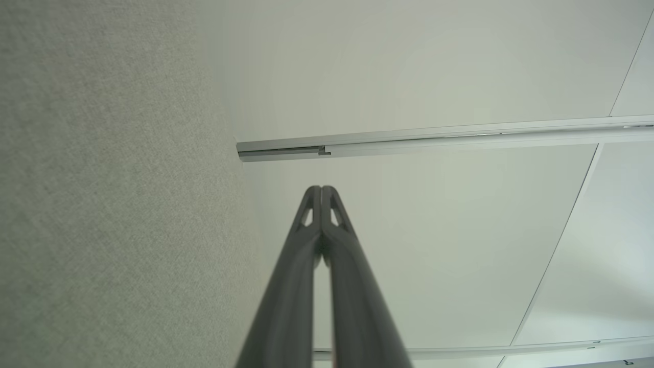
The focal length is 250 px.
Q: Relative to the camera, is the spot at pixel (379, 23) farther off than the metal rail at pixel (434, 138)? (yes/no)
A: No
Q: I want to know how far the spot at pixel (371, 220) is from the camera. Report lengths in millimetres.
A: 818 mm
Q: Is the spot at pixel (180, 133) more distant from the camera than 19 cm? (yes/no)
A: Yes
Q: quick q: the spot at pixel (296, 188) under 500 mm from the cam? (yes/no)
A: No
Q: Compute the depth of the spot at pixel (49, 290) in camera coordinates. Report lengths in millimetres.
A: 131 mm
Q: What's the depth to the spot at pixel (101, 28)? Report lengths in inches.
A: 6.8 in
